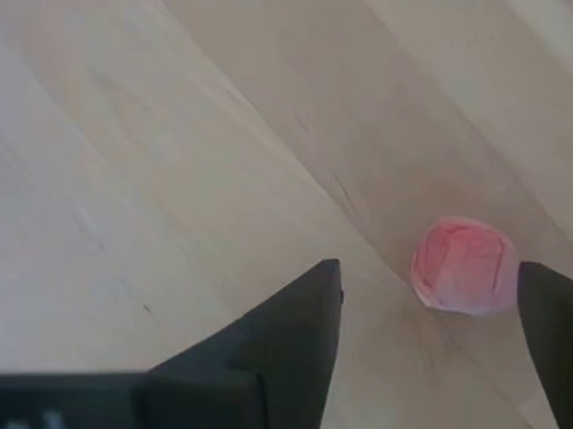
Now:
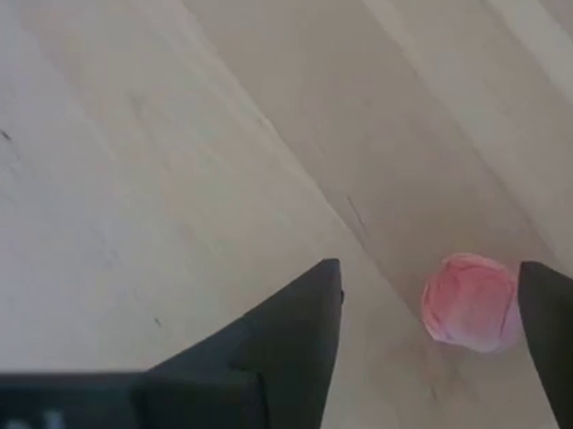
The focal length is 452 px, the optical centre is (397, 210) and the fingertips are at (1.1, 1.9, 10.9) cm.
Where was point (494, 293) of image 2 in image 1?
[484, 254]
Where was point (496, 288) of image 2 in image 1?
[486, 249]
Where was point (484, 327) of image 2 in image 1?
[475, 289]
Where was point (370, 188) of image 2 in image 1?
[356, 162]
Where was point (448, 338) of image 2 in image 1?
[440, 304]
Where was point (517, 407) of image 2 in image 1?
[514, 370]
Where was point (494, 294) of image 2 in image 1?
[485, 255]
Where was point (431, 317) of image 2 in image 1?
[421, 284]
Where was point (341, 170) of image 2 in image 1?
[326, 147]
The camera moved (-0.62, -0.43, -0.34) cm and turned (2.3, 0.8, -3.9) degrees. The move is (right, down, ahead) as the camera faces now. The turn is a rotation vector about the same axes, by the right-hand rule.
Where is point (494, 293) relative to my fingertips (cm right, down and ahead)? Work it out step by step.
Same point in image 1: (484, 254)
Lens distortion: small
With the camera's turn undone = (484, 254) rotated by (-2.3, -0.8, 3.9) degrees = (474, 278)
Parallax in x = 474 - 494 = -20 px
Pixels from centre = 474 - 397 = 77 px
Depth = (focal length · move right - pixels from centre · move ahead) / parallax = (452 · (-0.62) - 77 · (-0.34)) / (-20) = (-280.24 - (-26.18)) / (-20) = -254.06 / (-20) = 12.7 cm
Right of the camera = (x - centre x) · depth / focal length = (494 - 397) · 12.7 / 452 = 2.7 cm
Down from the camera = (y - centre y) · depth / focal length = (293 - 210) · 12.7 / 452 = 2.3 cm
Offset = (right, down, depth) - fingertips = (2.7, 2.3, 12.7) - (1.1, 1.9, 10.9) = (1.6, 0.4, 1.8) cm
Would closing now pinch that exact spot? no
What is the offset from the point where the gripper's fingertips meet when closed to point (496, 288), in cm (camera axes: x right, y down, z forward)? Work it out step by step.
Same point in image 1: (486, 249)
Lens distortion: small
With the camera's turn undone = (486, 249) rotated by (-2.3, -0.8, 3.9) degrees = (476, 273)
Parallax in x = 476 - 496 = -20 px
Pixels from centre = 476 - 397 = 79 px
Depth = (focal length · move right - pixels from centre · move ahead) / parallax = (452 · (-0.62) - 79 · (-0.34)) / (-20) = (-280.24 - (-26.86)) / (-20) = -253.38 / (-20) = 12.7 cm
Right of the camera = (x - centre x) · depth / focal length = (496 - 397) · 12.7 / 452 = 2.8 cm
Down from the camera = (y - centre y) · depth / focal length = (288 - 210) · 12.7 / 452 = 2.2 cm
Offset = (right, down, depth) - fingertips = (2.8, 2.2, 12.7) - (1.1, 1.9, 10.9) = (1.7, 0.3, 1.8) cm
Would closing now pinch that exact spot? no
